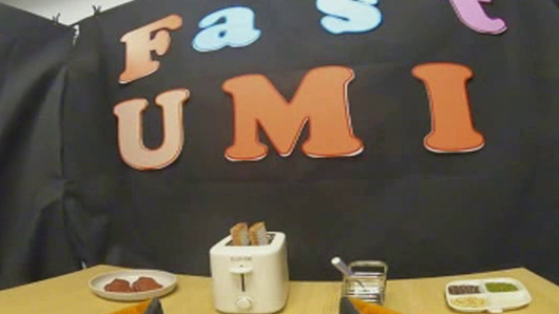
By my estimate, the surface at (330, 27) is 905 millimetres from the camera.
In this image, the depth of the surface at (113, 130) is roughly 1068 millimetres.
The distance between the camera and the surface at (24, 297) comes out to 566 millimetres.
The surface at (467, 230) lies at a distance from the surface at (330, 27) of about 724 millimetres.
